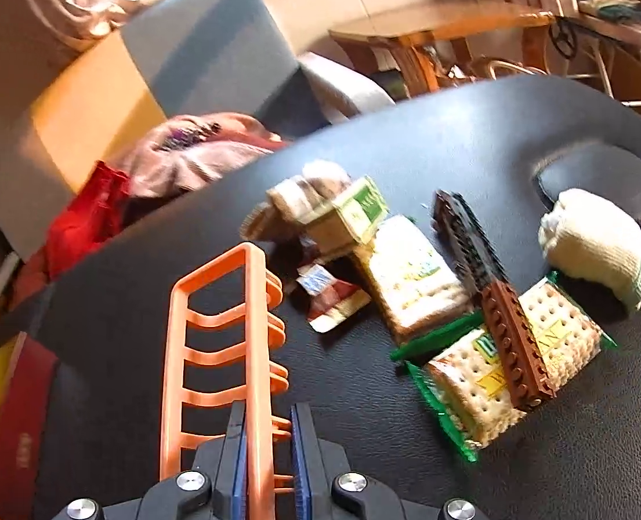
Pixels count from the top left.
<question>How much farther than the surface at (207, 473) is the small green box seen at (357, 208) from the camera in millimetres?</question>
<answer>160 mm</answer>
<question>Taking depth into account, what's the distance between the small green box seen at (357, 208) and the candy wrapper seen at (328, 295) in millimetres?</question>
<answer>60 mm</answer>
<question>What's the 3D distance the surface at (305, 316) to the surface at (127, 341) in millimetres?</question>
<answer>178 mm</answer>
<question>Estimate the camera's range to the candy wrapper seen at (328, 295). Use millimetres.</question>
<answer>226 mm</answer>
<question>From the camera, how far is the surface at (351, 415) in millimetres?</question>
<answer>177 mm</answer>
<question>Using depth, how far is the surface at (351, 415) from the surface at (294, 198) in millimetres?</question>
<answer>163 mm</answer>
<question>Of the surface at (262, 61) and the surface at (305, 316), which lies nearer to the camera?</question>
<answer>the surface at (305, 316)</answer>
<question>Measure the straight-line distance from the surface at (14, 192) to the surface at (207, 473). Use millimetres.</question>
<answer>1273 mm</answer>
